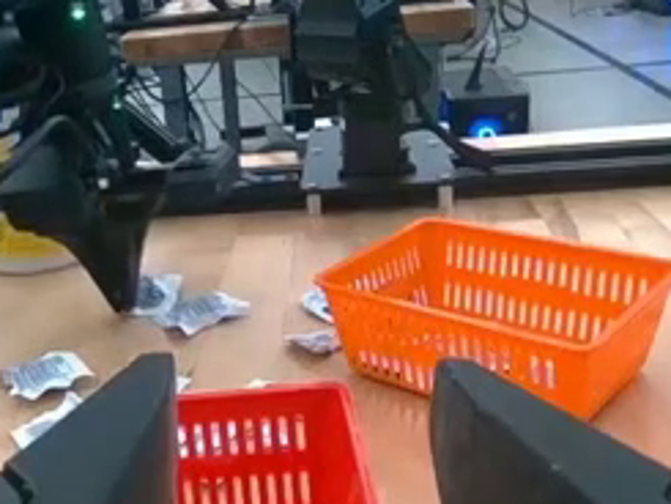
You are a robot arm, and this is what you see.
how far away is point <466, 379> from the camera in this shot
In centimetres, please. 9.7 centimetres
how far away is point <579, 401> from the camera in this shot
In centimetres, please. 44.6 centimetres
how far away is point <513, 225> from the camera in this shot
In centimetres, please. 77.1 centimetres
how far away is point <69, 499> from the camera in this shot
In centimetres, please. 6.8 centimetres
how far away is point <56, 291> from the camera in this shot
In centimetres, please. 68.5 centimetres
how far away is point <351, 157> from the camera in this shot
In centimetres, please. 82.0 centimetres
